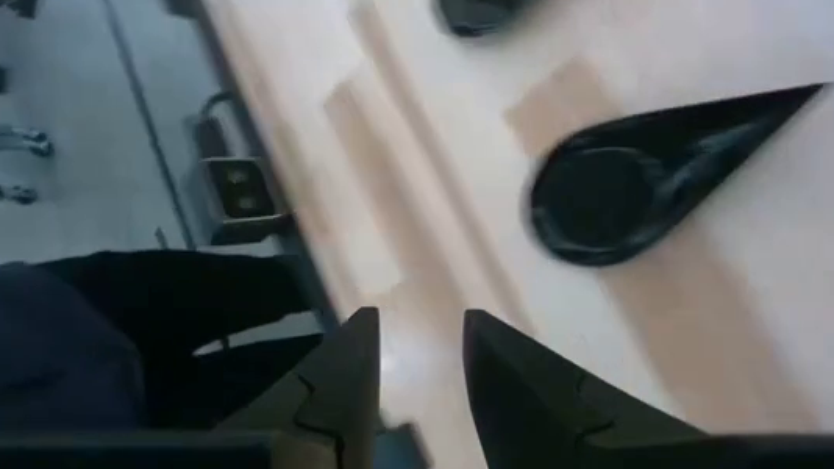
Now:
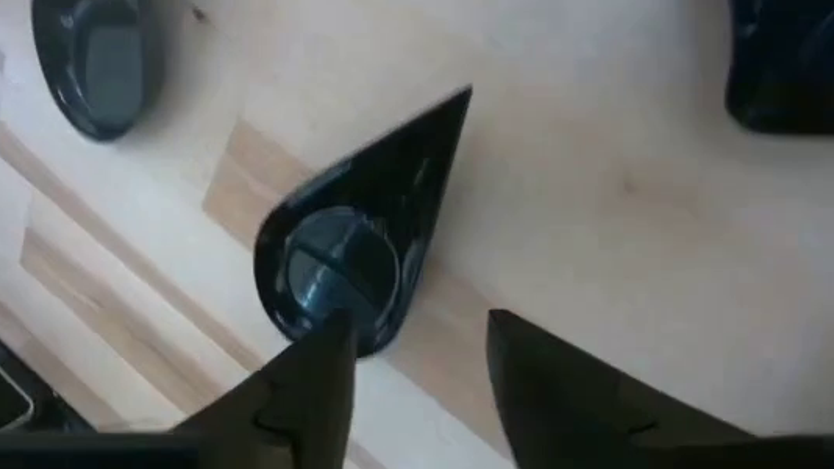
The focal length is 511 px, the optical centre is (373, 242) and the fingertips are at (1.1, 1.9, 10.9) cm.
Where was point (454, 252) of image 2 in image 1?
[714, 216]
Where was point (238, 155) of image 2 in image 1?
[560, 82]
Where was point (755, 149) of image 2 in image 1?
out of view
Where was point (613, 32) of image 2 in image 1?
out of view
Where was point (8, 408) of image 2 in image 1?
[266, 205]
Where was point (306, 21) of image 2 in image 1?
out of view
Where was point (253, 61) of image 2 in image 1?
[614, 16]
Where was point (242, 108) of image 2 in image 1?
[583, 49]
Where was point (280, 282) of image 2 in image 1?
[540, 194]
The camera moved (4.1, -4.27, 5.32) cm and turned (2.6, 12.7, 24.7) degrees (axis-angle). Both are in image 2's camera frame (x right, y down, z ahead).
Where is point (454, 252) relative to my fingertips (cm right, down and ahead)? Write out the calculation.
Match in image 1: (714, 216)
Lens distortion: small
Corrected for the turn = (714, 216) rotated by (-2.6, -12.7, -24.7) degrees = (539, 138)
Disparity in y = 138 - 252 = -114 px
Pixels from centre = 138 - 242 = -104 px
Depth = (focal length * move down - pixels from centre * move ahead) / disparity = (511 * (-4.27) - (-104) * 5.32) / (-114) = (-2181.97 - (-553.28)) / (-114) = -1628.69 / (-114) = 14.3 cm
Right of the camera = (x - centre x) * depth / focal length = (454 - 373) * 14.3 / 511 = 2.3 cm
Down from the camera = (y - centre y) * depth / focal length = (252 - 242) * 14.3 / 511 = 0.3 cm
From the fingertips = (right, down, depth) - fingertips = (2.3, 0.3, 14.3) - (1.1, 1.9, 10.9) = (1.2, -1.6, 3.4) cm
Is that point where the fingertips would close? no
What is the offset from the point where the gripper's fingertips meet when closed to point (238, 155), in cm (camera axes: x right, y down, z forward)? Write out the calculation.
Match in image 1: (560, 82)
Lens distortion: small
Corrected for the turn = (560, 82) rotated by (-2.6, -12.7, -24.7) degrees = (368, 76)
Disparity in x = 368 - 238 = 130 px
Pixels from centre = 368 - 373 = -5 px
Depth = (focal length * move right - pixels from centre * move ahead) / disparity = (511 * 4.1 - (-5) * 5.32) / 130 = (2095.1 - (-26.6)) / 130 = 2121.7 / 130 = 16.3 cm
Right of the camera = (x - centre x) * depth / focal length = (238 - 373) * 16.3 / 511 = -4.3 cm
Down from the camera = (y - centre y) * depth / focal length = (155 - 242) * 16.3 / 511 = -2.8 cm
From the fingertips = (right, down, depth) - fingertips = (-4.3, -2.8, 16.3) - (1.1, 1.9, 10.9) = (-5.4, -4.7, 5.4) cm
Is that point where the fingertips would close? no
